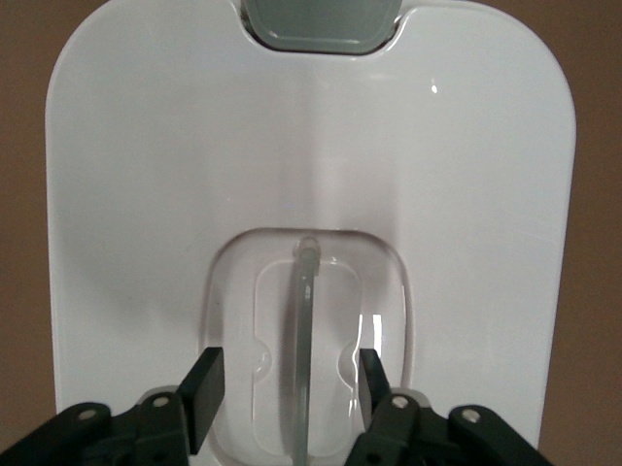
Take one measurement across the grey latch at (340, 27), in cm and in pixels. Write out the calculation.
Real span ≈ 5.7 cm
Edge pixels: (251, 27), (394, 27)
Span in the image = 394 − 251 = 143 px
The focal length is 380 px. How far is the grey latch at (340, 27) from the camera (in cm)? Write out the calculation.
Depth = focal length × real span ÷ span in the image = 380 × 5.7 ÷ 143 = 15.1 cm
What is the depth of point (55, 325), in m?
0.166
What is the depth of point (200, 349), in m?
0.170
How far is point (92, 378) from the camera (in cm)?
17.0
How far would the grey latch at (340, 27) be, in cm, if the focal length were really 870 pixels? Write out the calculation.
Depth = focal length × real span ÷ span in the image = 870 × 5.7 ÷ 143 = 34.7 cm
